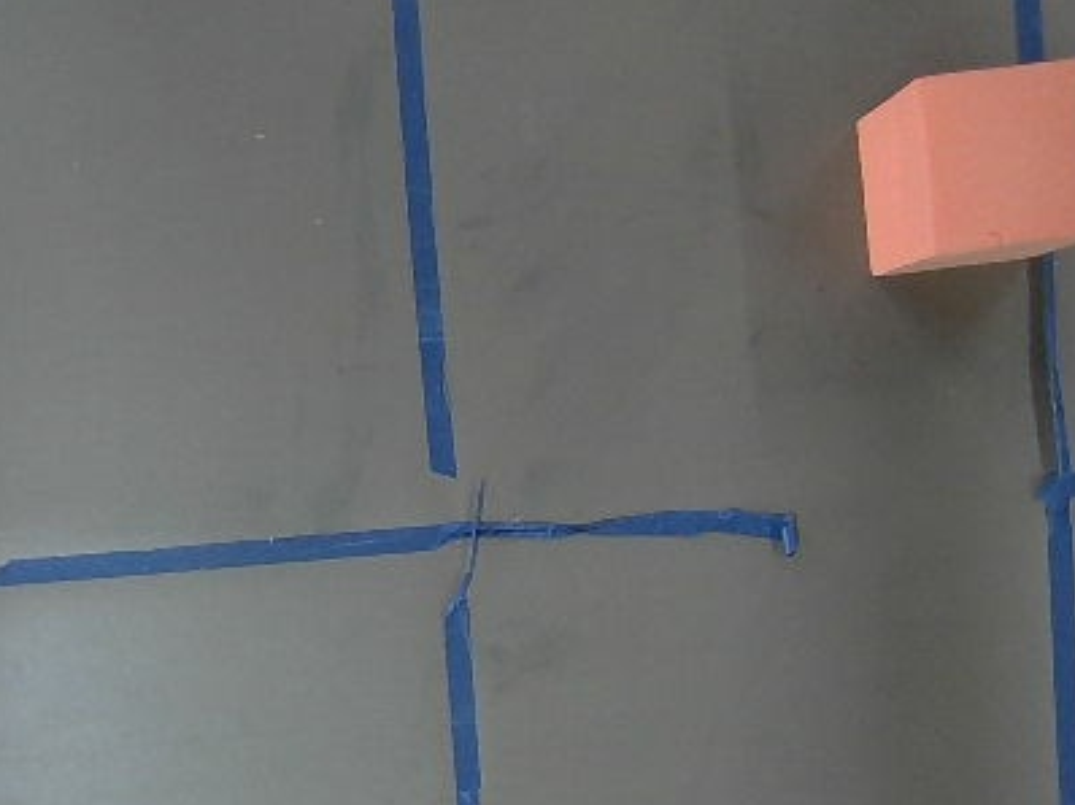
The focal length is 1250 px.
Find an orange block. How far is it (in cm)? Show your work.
Location: (984, 163)
Endpoints: (973, 70), (995, 261)
Span in the image = sqrt((995 - 973)**2 + (261 - 70)**2) = 192 px
Physical span ~ 6.4 cm
Distance = focal length * physical span / span in the image = 1250 * 6.4 / 192 = 41.7 cm
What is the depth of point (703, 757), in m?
0.496
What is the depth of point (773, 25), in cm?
47.8
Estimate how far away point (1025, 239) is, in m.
0.423
